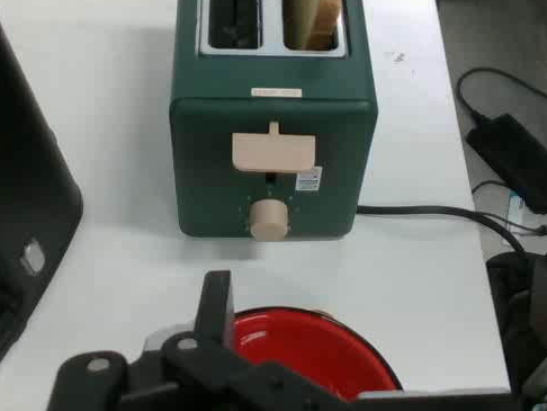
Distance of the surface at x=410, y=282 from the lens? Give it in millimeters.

About 521 millimeters from the camera.

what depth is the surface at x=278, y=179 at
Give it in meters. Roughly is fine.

0.46 meters, roughly.

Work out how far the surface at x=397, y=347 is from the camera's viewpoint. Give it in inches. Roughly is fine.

The surface at x=397, y=347 sits about 19 inches away.

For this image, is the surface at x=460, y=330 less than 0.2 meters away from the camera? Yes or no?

No

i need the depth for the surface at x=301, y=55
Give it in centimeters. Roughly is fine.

Roughly 42 centimeters.

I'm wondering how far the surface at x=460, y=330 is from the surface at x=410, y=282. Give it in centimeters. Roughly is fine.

Close to 5 centimeters.

